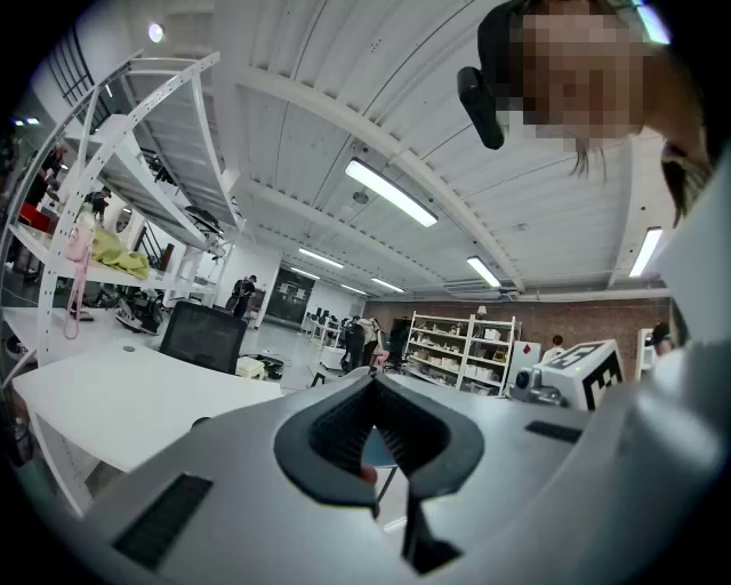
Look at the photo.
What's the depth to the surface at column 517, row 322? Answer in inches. 125.4 inches
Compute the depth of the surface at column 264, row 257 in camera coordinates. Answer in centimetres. 507.0 centimetres
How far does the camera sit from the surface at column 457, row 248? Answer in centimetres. 304.8 centimetres
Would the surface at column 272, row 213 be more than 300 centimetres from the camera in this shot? yes
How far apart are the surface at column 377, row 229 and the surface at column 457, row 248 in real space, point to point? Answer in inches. 63.0 inches
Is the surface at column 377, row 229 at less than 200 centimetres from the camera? no
